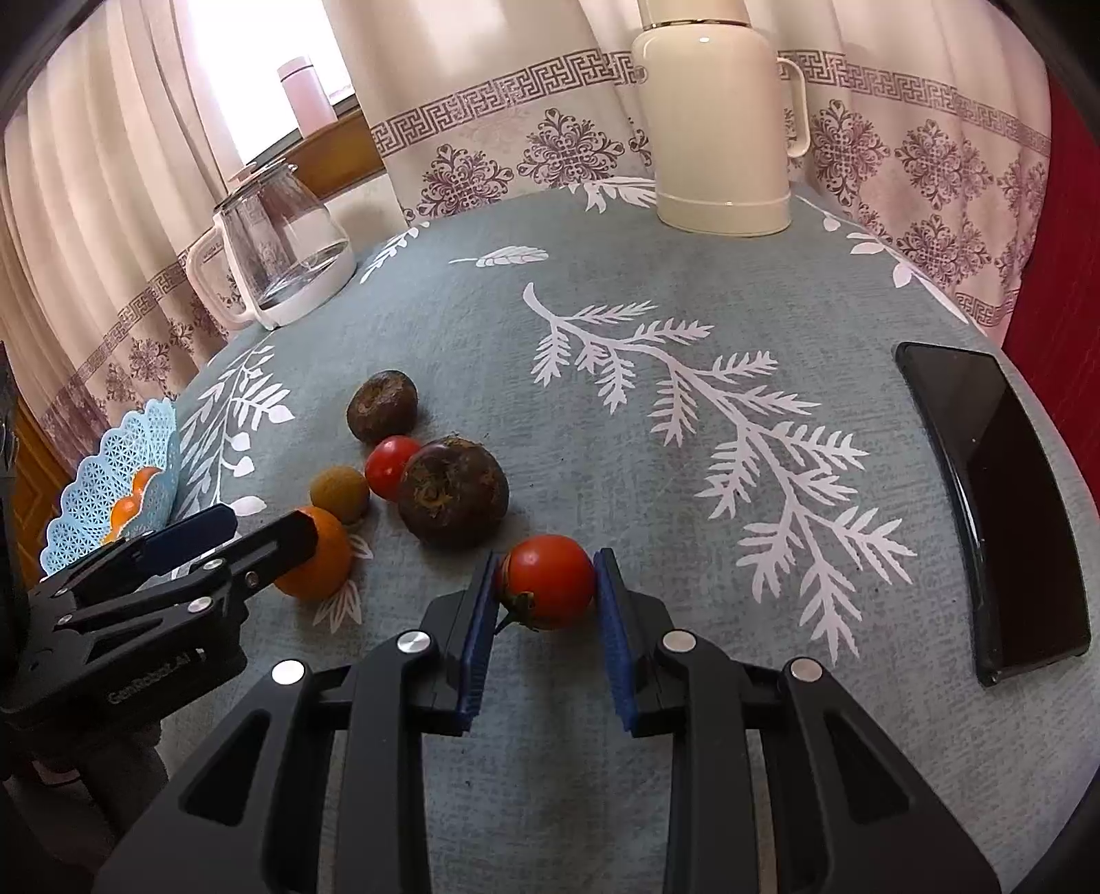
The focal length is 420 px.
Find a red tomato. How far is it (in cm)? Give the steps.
Pixel: (387, 461)
Opposite edges: (374, 493), (402, 435)
Size in the image = √((402 - 374)² + (493 - 435)²) = 64 px
True size ≈ 2.8 cm
Distance = focal length × true size / size in the image = 420 × 2.8 / 64 = 18.4 cm
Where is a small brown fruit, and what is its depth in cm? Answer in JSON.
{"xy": [383, 405], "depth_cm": 20.4}
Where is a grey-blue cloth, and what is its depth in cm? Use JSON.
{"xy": [705, 408], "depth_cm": 17.1}
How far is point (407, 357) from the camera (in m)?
0.265
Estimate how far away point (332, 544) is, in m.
0.153
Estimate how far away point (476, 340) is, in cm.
25.3
